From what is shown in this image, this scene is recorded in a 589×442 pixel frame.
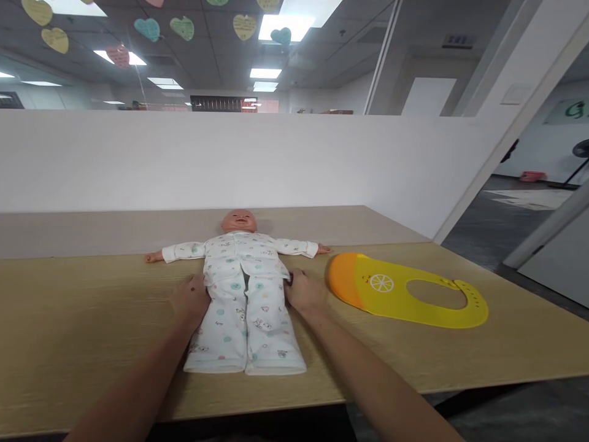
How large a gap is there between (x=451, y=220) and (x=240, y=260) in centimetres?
128.3

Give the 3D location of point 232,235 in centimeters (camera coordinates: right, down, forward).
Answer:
(-17.0, 5.4, 52.7)

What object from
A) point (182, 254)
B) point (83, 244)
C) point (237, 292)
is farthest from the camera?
point (83, 244)

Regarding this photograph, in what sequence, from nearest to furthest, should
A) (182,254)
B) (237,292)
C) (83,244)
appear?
(237,292) < (182,254) < (83,244)

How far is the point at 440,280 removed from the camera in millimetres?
552

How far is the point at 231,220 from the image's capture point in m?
0.572

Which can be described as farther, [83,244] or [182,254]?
[83,244]

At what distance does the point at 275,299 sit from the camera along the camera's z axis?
0.367 m

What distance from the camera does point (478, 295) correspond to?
0.519 m

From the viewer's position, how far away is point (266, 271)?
1.328ft

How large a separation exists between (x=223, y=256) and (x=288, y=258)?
0.629 ft

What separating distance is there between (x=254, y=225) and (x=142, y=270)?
34.2 centimetres

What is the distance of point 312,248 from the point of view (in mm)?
584

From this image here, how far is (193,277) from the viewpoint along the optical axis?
1.220 ft

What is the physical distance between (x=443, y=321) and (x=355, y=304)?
15.3cm

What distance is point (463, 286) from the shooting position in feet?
1.779

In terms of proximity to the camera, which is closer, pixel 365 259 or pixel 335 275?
pixel 335 275

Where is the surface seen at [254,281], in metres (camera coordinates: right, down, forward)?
(-0.079, 0.159, 0.385)

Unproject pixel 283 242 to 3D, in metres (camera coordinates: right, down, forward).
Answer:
(-0.035, 0.082, 0.586)

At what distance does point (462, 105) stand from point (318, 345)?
4.161 ft

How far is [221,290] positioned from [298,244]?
27.7cm

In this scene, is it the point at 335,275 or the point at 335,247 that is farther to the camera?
the point at 335,247

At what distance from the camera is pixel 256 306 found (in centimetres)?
34.5
